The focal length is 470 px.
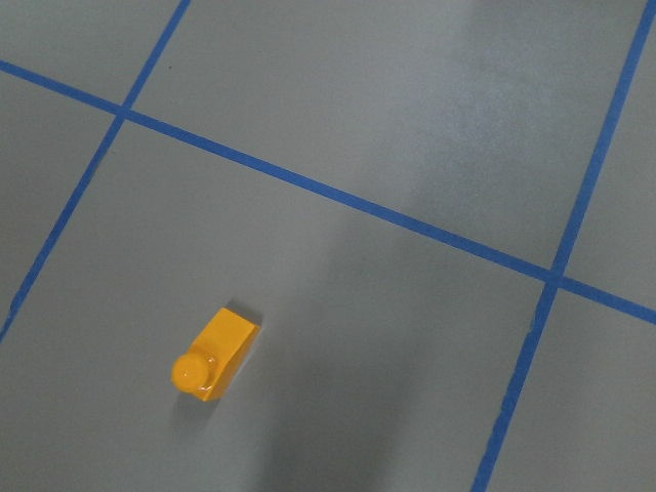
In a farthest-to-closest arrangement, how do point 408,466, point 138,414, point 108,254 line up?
1. point 108,254
2. point 138,414
3. point 408,466

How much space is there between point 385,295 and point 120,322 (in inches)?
8.74

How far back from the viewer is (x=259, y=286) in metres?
0.39

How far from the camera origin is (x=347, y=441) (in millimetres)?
360

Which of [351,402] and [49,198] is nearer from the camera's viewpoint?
[351,402]

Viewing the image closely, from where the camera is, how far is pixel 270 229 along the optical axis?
0.40 m

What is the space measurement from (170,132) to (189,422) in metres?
0.25

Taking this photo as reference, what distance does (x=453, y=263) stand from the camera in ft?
1.25

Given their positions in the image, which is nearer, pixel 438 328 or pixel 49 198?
pixel 438 328

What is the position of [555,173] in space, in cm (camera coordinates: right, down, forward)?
(18.6, -5.8, 38.8)

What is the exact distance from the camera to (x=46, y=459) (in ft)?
1.24

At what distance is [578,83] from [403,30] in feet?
0.52

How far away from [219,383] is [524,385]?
9.03 inches

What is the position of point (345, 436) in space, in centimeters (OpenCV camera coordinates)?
(1.4, 14.7, 36.1)

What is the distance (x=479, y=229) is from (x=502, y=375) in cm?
11.5

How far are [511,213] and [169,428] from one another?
0.32m

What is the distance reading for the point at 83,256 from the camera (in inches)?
16.16

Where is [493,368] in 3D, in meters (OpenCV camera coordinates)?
(0.126, 0.095, 0.361)

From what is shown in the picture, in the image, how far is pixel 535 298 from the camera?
369 mm

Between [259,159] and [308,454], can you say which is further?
[259,159]

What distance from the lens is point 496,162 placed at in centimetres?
39.4

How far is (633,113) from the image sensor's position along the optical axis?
0.39 m

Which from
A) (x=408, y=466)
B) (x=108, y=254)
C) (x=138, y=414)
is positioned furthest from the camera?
(x=108, y=254)
